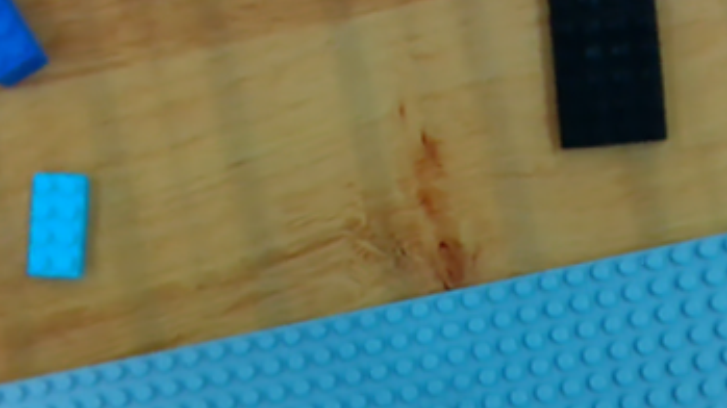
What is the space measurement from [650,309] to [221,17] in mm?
161

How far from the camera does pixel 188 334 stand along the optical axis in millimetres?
298

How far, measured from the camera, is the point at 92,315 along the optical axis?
0.303 metres

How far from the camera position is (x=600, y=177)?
0.282 meters

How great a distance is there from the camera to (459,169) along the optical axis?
28.9 centimetres

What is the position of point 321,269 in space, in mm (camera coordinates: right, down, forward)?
(-13, 20, 293)

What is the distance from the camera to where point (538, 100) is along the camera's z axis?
28.7 centimetres

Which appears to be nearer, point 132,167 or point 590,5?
point 590,5

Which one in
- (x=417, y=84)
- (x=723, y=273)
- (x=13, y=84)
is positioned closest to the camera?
(x=723, y=273)

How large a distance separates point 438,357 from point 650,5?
12.4 cm

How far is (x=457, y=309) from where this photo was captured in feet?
0.932

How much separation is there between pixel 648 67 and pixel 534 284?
7.3 cm

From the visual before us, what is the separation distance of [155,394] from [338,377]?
0.057 m

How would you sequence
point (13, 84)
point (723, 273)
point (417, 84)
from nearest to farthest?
point (723, 273)
point (417, 84)
point (13, 84)

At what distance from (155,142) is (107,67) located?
2.9 centimetres

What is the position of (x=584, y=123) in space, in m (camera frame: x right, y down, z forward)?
(0.066, -0.024, 0.280)

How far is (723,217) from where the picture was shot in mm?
275

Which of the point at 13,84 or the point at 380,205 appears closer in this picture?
the point at 380,205

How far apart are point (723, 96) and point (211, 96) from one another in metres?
0.158

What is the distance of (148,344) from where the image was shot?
300mm

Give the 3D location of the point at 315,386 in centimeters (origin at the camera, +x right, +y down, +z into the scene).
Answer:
(-1.5, 5.6, 28.9)

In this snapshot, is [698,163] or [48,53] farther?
[48,53]

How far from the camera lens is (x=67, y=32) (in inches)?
12.32
